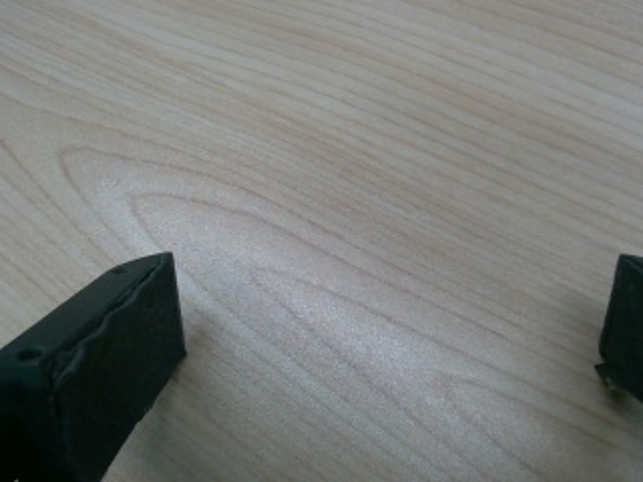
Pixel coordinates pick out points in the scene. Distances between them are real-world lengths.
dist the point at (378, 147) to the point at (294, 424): 73 mm
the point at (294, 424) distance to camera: 89 mm
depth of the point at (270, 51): 140 mm
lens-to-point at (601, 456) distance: 82 mm
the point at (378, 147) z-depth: 119 mm
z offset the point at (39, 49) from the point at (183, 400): 53 mm
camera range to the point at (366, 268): 103 mm
